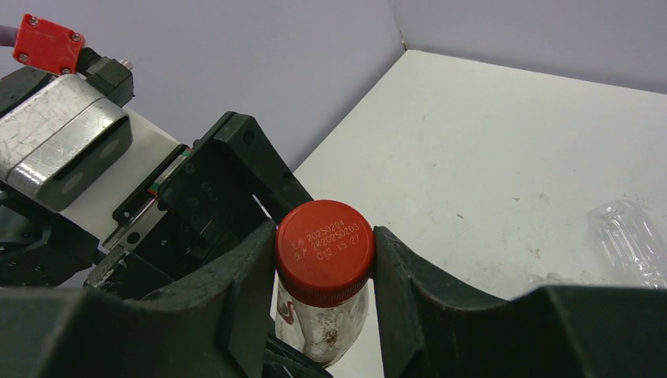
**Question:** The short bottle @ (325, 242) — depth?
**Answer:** 13.0 cm

